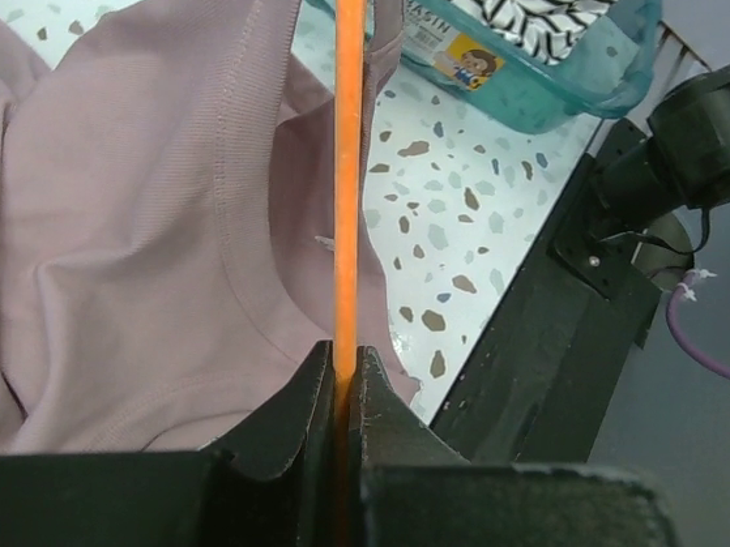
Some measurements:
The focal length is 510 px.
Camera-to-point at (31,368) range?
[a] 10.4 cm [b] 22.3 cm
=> b
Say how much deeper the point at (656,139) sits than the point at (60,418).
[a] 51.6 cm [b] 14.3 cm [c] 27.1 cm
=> b
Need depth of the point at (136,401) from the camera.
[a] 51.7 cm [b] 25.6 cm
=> b
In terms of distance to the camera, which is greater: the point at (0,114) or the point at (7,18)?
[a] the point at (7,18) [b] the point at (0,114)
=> a
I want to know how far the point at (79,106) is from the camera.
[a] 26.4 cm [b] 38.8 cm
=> a
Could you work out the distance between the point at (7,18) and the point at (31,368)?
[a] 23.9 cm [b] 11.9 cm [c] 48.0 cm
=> a
